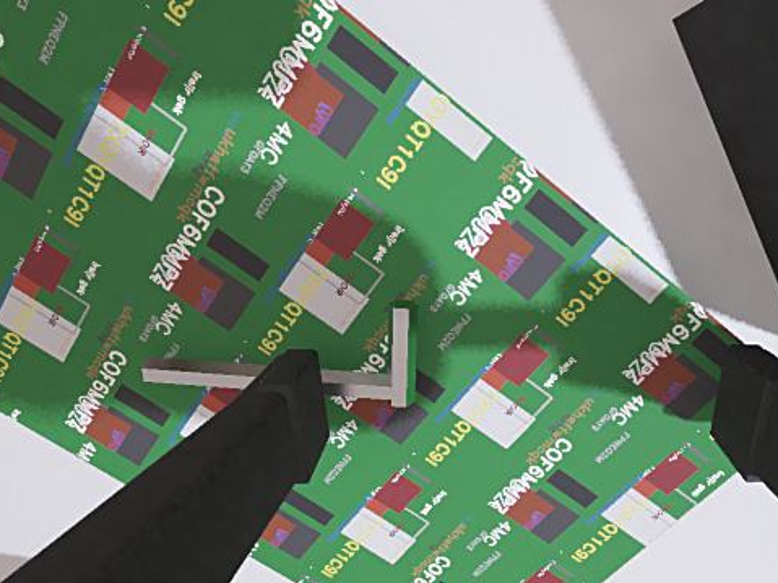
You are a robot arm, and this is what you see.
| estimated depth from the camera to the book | 11.1 centimeters. |
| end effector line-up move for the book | Left by 5.0 centimeters and up by 3.6 centimeters. |
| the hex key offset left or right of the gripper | Left by 4.6 centimeters. |
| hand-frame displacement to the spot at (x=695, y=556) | Right by 6.3 centimeters, down by 7.3 centimeters and forward by 1.8 centimeters. |
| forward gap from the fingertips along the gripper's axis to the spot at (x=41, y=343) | 0.8 centimeters. |
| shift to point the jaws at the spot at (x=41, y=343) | Left by 12.3 centimeters and up by 0.8 centimeters. |
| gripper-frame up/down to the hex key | Up by 0.2 centimeters. |
